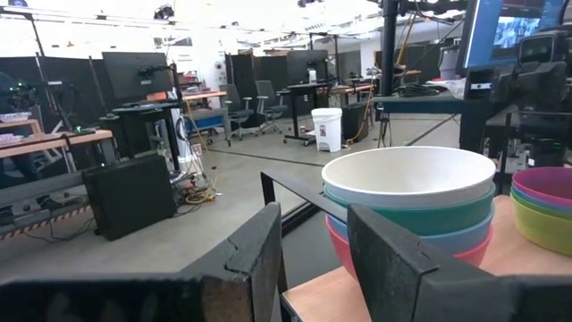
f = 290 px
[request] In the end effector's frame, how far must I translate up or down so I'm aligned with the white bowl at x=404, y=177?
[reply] Down: 7.8 cm.
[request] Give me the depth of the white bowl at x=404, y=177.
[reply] 34.5 cm.
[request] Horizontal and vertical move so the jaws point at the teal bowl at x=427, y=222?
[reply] Right: 10.0 cm; down: 6.6 cm.
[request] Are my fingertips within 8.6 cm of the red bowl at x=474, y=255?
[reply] No.
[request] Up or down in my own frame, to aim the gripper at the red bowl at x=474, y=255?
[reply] Down.
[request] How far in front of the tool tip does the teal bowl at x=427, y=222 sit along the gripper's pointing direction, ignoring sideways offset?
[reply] 10.3 cm.
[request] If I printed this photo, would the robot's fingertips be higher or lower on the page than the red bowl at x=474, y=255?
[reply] Higher.
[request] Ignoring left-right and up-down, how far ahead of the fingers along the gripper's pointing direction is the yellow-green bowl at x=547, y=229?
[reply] 19.1 cm.
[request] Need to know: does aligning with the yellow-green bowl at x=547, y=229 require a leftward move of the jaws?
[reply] No.
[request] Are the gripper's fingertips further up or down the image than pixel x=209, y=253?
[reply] Up.
